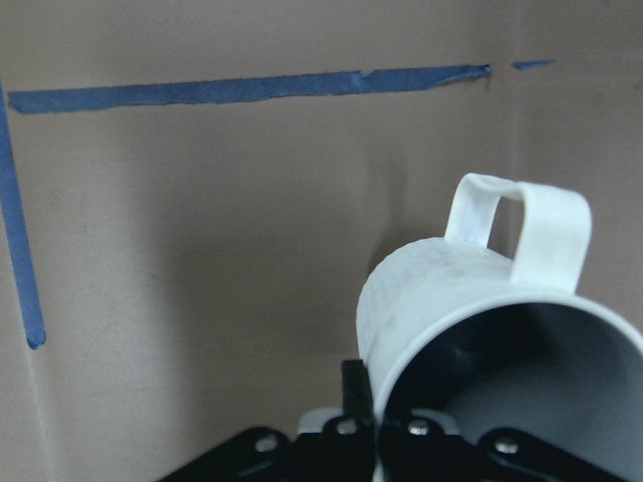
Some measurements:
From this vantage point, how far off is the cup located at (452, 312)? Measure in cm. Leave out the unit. 12.9
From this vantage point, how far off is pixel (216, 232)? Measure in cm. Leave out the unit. 22.2
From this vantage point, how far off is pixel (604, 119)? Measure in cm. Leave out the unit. 21.4
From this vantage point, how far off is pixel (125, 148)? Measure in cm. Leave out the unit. 21.4
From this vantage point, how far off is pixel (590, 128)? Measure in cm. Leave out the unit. 21.5
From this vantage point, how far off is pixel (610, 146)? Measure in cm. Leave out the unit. 21.6
